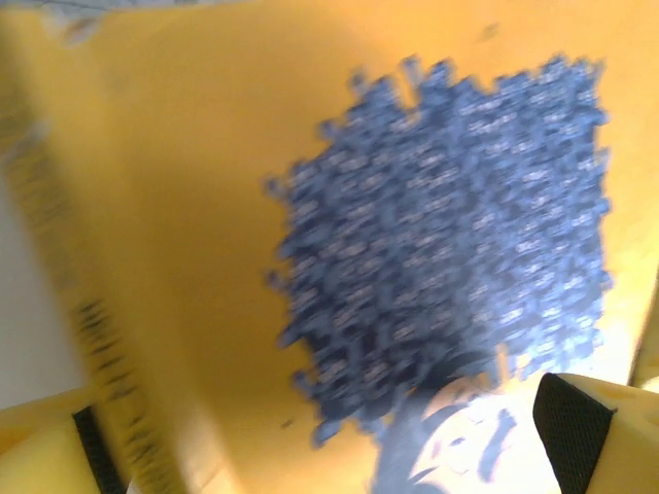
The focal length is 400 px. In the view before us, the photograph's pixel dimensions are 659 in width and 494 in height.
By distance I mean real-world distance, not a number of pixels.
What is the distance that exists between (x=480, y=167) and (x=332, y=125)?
0.116 feet

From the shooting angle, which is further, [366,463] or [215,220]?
[366,463]

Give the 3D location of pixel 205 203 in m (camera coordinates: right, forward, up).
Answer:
(-0.024, 0.075, 0.008)

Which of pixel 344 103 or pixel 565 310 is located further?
pixel 565 310

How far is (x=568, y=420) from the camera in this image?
3.22 inches

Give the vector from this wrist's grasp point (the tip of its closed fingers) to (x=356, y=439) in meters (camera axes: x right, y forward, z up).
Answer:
(0.004, 0.001, -0.011)

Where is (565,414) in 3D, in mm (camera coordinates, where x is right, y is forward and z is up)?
(49, 83, -35)

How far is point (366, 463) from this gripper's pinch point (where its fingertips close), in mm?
19

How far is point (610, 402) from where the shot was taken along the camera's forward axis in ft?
0.243

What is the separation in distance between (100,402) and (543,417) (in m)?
0.095

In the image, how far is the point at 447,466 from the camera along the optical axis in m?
0.105

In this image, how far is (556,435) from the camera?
86 millimetres

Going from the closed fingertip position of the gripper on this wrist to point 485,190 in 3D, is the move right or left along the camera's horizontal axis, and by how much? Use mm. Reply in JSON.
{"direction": "right", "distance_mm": 33}

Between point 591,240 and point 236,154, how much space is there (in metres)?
0.091

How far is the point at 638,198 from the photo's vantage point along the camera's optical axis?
0.103 metres

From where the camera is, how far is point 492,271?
0.095 m

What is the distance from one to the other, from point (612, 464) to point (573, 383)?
1.6 cm

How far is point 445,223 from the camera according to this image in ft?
0.293

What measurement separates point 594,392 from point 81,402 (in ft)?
0.330

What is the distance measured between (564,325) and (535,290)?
0.016 meters

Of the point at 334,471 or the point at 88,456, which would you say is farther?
the point at 334,471

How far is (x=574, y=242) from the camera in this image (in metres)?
0.101

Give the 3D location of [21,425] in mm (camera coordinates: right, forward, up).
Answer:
(-56, 71, -32)

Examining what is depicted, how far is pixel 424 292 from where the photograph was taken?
9.1cm
